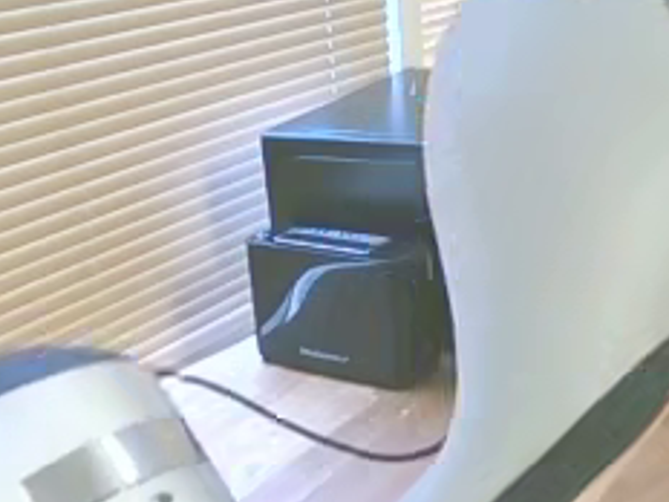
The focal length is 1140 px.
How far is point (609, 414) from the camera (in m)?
0.33
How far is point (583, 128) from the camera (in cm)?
29.9
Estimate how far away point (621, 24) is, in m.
0.29
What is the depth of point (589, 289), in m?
0.31
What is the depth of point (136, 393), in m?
0.40
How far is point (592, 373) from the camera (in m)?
0.32
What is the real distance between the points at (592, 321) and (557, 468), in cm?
4.5
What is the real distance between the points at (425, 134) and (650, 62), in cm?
7.1
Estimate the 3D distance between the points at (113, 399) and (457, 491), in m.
0.13
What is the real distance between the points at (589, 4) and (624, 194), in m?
0.05
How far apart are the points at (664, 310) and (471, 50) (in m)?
0.09
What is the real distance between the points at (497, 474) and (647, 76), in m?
0.12
